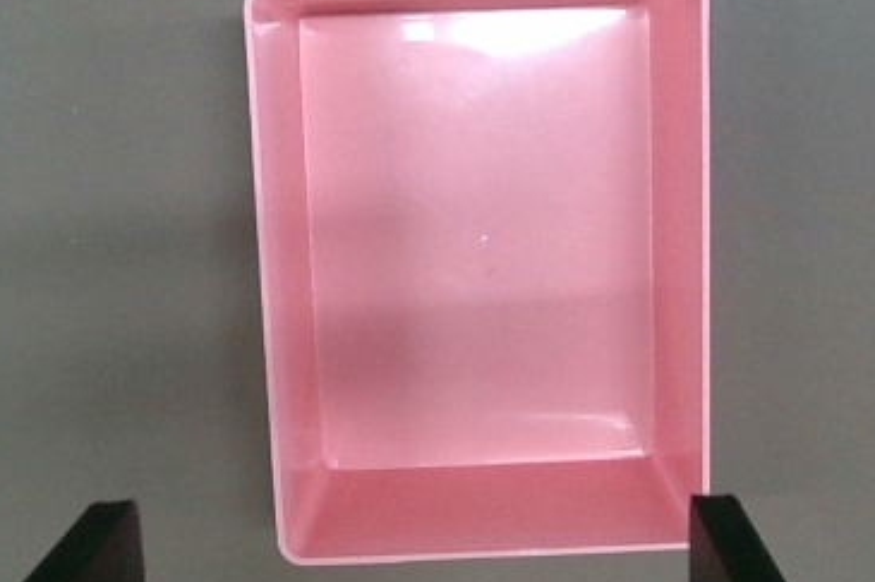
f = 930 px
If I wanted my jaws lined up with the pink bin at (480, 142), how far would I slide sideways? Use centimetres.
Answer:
1.7 cm right.
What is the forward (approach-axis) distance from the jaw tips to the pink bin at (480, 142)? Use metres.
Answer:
0.427 m.
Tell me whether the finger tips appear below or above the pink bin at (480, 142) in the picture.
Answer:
Below.
